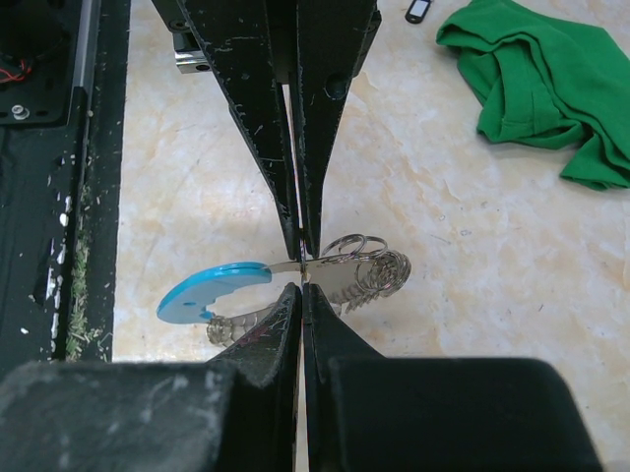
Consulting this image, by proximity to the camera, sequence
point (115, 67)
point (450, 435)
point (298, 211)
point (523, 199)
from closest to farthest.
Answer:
point (450, 435) → point (298, 211) → point (523, 199) → point (115, 67)

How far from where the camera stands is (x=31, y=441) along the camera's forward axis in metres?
0.030

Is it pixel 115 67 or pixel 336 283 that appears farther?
pixel 115 67

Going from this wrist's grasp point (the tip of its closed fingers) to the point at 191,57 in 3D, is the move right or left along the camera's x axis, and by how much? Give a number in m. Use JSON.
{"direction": "left", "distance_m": 0.048}

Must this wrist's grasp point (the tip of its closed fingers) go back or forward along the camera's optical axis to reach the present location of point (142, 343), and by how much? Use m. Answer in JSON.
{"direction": "forward", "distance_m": 0.151}

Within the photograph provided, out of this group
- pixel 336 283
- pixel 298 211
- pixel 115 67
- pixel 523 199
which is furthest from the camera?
pixel 115 67

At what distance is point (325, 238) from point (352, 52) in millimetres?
242

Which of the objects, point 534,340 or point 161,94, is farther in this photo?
point 161,94

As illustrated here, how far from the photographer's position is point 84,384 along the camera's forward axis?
0.032 m

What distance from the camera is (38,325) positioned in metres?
0.297

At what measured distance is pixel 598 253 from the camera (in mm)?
360

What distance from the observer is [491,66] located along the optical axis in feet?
1.276

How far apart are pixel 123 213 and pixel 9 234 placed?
0.092m

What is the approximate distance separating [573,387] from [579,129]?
9.49 inches

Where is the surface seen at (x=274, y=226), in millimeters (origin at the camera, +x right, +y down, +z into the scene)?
(-36, -11, 345)

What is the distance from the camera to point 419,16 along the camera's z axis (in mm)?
452

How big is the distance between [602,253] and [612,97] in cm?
15.2

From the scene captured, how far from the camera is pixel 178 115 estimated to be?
1.248 feet

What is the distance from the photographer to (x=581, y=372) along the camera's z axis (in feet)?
1.044

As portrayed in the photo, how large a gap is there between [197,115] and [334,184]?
6.05 inches

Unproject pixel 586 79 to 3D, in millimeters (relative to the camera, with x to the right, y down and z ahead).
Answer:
(265, -157, 373)

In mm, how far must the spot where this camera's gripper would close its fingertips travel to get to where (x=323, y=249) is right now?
193

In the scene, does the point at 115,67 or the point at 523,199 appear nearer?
the point at 523,199

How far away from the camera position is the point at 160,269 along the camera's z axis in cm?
32.3

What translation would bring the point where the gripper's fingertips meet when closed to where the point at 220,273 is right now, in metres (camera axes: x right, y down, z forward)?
(-0.037, -0.005, 0.018)

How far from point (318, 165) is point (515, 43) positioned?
0.348 m

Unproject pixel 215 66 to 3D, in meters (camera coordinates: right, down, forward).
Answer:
(-0.027, -0.047, 0.105)
